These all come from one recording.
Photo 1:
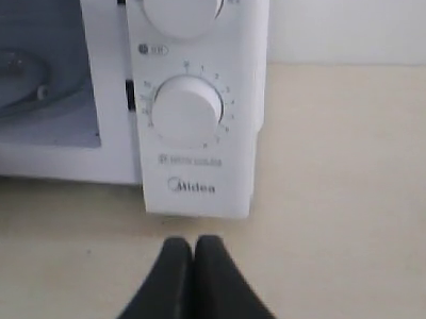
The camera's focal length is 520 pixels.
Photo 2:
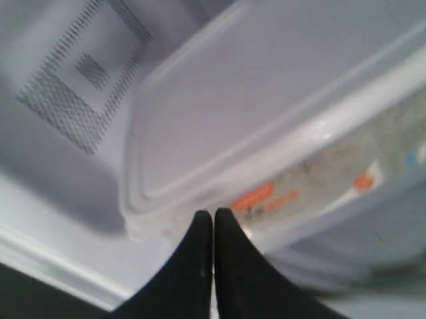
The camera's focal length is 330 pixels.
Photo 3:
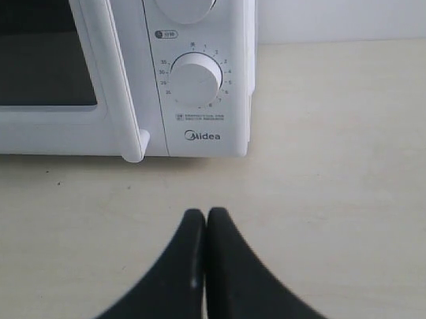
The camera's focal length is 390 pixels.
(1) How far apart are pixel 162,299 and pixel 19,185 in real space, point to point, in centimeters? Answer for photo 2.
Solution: roughly 13.1 centimetres
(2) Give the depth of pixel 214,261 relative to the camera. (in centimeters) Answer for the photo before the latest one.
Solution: roughly 9.1 centimetres
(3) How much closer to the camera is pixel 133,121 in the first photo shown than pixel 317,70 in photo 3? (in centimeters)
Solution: 15.4 centimetres
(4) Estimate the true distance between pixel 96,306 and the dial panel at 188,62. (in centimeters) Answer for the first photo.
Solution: roughly 17.2 centimetres
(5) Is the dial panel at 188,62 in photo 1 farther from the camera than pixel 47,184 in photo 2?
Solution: yes
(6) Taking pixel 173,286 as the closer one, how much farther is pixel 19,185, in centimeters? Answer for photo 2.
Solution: roughly 9.3 centimetres
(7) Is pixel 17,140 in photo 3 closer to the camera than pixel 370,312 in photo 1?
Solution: no
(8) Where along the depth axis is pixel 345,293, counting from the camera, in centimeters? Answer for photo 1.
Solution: roughly 35.6 centimetres
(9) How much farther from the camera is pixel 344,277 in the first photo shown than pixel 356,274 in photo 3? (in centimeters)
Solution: 6.9 centimetres
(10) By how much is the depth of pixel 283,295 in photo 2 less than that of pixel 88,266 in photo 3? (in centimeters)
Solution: 25.7 centimetres
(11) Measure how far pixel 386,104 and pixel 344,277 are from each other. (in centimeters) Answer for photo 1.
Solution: roughly 25.4 centimetres
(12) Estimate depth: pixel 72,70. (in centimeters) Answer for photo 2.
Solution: roughly 23.5 centimetres
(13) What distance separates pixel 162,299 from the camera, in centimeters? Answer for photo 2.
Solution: roughly 6.4 centimetres
